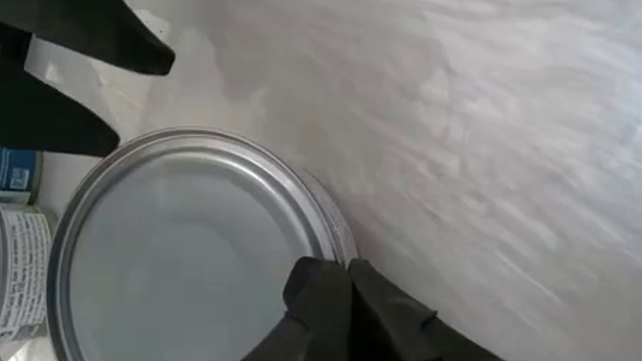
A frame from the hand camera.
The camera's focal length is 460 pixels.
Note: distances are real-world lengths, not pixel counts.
**Please give distance of pixel (x=621, y=43) from pixel (x=532, y=87).**
19 millimetres

**Pixel (x=287, y=217) vs pixel (x=358, y=71): is the first one farther from the camera?**
no

**Report the depth value at pixel (x=75, y=125).**
149 millimetres

**Is pixel (x=621, y=43) more than 200 millimetres from where the picture was taken?**
no

**Is pixel (x=532, y=87) or pixel (x=122, y=282) the nearer one?**
pixel (x=532, y=87)

